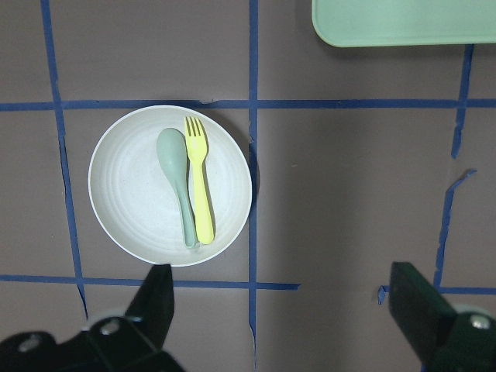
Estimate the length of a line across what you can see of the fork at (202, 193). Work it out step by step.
True size ≈ 15.5 cm
Edges: (193, 117), (208, 243)
Size in pixels = √((208 - 193)² + (243 - 117)²) = 127 px
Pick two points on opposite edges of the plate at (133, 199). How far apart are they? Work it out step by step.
True size ≈ 19.4 cm
Edges: (88, 186), (251, 186)
Size in pixels = 251 - 88 = 163 px
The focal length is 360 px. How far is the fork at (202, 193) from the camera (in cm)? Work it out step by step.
Depth = focal length × true size / size in pixels = 360 × 15.5 / 127 = 43.9 cm
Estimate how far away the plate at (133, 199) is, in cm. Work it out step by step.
Depth = focal length × true size / size in pixels = 360 × 19.4 / 163 = 42.8 cm
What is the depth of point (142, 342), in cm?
9.2
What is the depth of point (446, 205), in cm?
44.1
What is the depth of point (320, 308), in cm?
48.6
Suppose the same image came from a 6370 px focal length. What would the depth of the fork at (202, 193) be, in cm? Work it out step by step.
Depth = focal length × true size / size in pixels = 6370 × 15.5 / 127 = 777.4 cm
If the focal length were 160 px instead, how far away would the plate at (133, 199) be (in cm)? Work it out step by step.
Depth = focal length × true size / size in pixels = 160 × 19.4 / 163 = 19.0 cm
